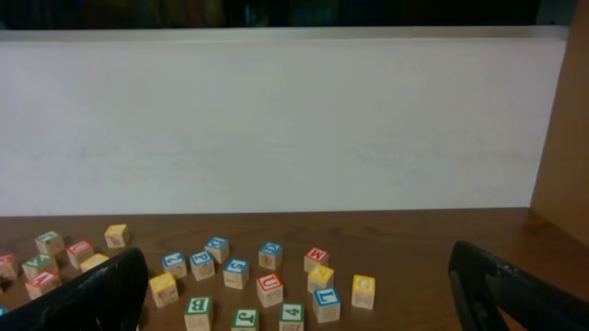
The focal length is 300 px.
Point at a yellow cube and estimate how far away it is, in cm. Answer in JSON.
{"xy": [319, 280], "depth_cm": 43.0}
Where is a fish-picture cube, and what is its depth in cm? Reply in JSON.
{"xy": [201, 258], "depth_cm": 47.2}
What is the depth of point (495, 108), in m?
0.601
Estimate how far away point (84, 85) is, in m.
0.562
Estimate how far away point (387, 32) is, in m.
0.565
